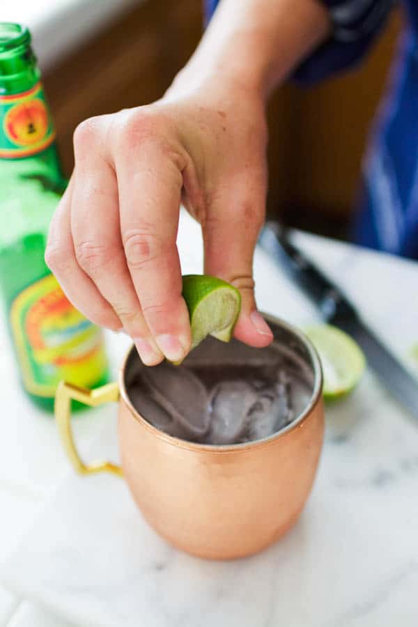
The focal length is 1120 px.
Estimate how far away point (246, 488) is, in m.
0.479
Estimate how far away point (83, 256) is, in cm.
48.3
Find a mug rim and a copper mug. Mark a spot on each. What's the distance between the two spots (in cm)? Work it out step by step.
Mug rim: pixel (246, 444), depth ~ 46.7 cm
Copper mug: pixel (212, 474), depth ~ 47.3 cm
Offset across the image ~ 2.0 cm
Depth offset = 47.3 - 46.7 = 0.6 cm
Straight-line distance = sqrt(offset across the image**2 + depth offset**2) = sqrt(2.0**2 + 0.6**2) = 2.1 cm
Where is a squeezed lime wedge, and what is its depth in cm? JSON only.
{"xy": [210, 307], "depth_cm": 48.2}
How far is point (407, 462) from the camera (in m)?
0.579
